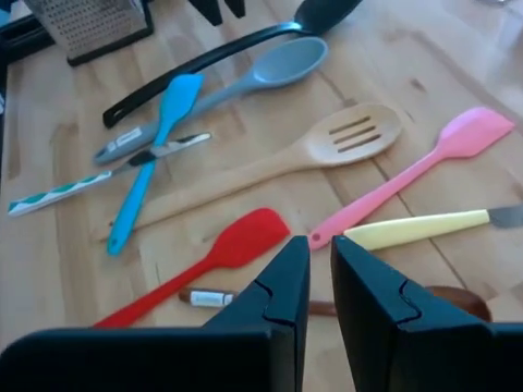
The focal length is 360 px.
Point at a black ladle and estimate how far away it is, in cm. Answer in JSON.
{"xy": [314, 23], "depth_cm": 40.9}
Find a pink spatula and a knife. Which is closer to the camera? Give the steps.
Pink spatula: at (479, 126), depth ~ 30.8 cm
Knife: at (31, 203), depth ~ 35.9 cm
Comparison: 30.8 < 35.9
Closer to the camera: pink spatula
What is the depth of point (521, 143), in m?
0.30
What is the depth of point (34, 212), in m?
0.36
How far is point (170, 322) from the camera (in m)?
0.28
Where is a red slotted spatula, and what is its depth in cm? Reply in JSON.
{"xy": [258, 230], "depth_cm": 30.0}
